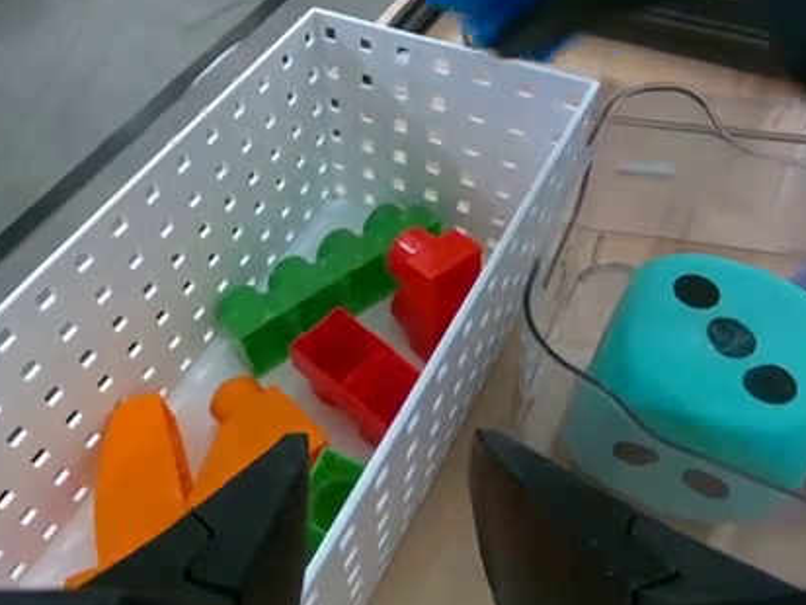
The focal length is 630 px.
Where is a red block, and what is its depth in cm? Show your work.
Pixel: (356, 369)
Endpoints: (328, 400), (381, 340)
Size in the image = √((381 - 328)² + (400 - 340)²) = 80 px
True size ≈ 3.6 cm
Depth = focal length × true size / size in the image = 630 × 3.6 / 80 = 28.4 cm
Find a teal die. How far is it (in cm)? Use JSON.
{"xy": [725, 358], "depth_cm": 22.6}
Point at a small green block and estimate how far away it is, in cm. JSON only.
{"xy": [268, 317], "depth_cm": 30.9}
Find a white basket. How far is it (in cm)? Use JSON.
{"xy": [373, 116], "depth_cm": 33.1}
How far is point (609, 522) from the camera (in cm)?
7.1
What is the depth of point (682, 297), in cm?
24.2
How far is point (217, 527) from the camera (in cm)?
7.0
